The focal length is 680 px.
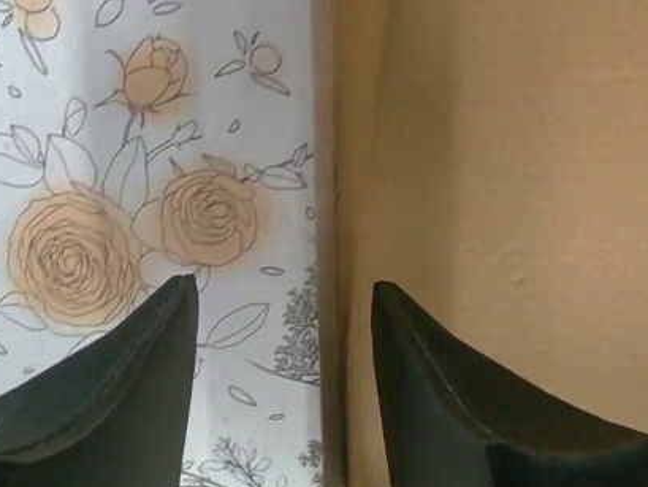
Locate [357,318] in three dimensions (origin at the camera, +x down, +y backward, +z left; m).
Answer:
(0.019, -0.181, -0.008)

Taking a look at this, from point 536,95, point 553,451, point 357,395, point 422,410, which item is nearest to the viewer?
point 553,451

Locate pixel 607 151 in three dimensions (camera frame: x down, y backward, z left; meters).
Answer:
(-0.022, -0.167, -0.069)

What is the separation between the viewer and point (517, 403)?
8.4 centimetres

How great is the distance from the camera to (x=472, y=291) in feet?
0.58

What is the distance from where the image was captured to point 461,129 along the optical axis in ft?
0.55

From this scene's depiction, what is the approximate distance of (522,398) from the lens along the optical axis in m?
0.09

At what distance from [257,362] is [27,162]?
0.08m

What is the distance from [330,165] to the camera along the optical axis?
0.567 feet

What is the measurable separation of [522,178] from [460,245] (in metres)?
0.02

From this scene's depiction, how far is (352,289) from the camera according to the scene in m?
0.18

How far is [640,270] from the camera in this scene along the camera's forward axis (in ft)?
0.57

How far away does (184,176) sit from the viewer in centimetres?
17.9

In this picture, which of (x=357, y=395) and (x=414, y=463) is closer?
(x=414, y=463)

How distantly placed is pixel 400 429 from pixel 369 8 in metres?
0.10

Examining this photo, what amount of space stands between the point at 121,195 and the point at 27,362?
58 mm

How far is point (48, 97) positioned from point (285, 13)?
0.07 m

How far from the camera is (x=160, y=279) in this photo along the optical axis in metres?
0.19

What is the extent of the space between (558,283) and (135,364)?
0.384 feet

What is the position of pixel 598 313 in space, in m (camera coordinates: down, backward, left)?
(0.017, -0.176, -0.069)

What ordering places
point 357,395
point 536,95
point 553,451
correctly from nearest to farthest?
point 553,451
point 536,95
point 357,395

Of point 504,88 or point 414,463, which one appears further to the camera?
point 504,88

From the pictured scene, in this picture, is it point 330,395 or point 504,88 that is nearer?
point 504,88
